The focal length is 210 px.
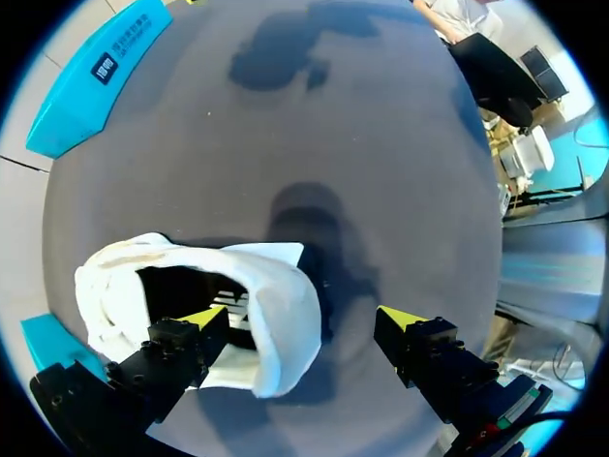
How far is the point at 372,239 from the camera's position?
0.187 metres

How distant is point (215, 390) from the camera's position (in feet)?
0.556

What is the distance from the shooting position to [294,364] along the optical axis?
0.072 meters

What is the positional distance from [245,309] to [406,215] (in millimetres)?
171

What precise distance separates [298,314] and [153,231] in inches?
7.58

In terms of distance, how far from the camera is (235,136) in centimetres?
19.1

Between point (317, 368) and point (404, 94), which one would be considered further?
point (404, 94)

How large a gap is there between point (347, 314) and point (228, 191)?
0.538 feet

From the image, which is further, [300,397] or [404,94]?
[404,94]

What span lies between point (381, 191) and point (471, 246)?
0.464 feet

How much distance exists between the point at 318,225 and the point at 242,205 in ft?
0.239

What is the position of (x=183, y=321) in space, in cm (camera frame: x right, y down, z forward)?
(-5.2, 4.0, 7.0)

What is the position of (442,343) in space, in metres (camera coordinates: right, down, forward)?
(0.052, 0.043, 0.055)

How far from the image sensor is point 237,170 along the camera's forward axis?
189 mm

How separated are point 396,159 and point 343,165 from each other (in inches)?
2.40

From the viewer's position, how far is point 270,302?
0.082m

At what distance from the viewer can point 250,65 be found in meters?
0.200

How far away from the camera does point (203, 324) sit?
0.073m

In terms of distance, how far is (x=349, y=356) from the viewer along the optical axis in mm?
177

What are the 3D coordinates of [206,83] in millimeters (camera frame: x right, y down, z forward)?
(-128, -192, 197)
